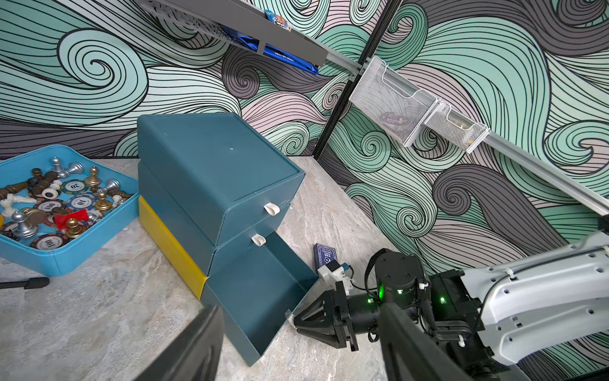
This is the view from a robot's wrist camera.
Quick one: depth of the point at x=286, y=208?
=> I'd say 16.7 inches.
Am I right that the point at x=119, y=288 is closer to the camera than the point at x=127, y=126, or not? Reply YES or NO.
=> YES
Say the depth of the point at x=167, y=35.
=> It's 18.2 inches away.
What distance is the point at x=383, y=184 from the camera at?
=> The camera is 31.6 inches from the point at x=383, y=184.
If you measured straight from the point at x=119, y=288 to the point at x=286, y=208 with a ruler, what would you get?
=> The distance is about 11.8 inches.
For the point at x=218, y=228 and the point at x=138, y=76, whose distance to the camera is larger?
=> That's the point at x=138, y=76.
